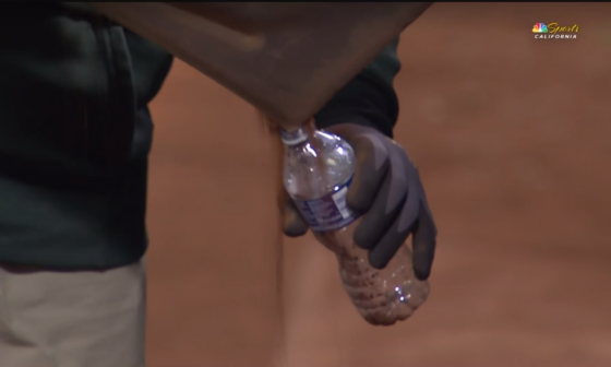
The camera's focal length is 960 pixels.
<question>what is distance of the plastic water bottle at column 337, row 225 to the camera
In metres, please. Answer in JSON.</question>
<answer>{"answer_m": 0.85}</answer>
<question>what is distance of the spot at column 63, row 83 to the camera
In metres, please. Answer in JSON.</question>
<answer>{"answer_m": 0.85}</answer>
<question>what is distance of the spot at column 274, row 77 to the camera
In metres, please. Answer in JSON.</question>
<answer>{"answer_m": 0.70}</answer>
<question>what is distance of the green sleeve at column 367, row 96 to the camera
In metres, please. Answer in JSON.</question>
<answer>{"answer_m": 0.95}</answer>
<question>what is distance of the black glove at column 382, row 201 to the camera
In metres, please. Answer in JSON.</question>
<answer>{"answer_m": 0.87}</answer>
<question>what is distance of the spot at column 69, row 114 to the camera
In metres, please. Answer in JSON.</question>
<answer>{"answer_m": 0.86}</answer>
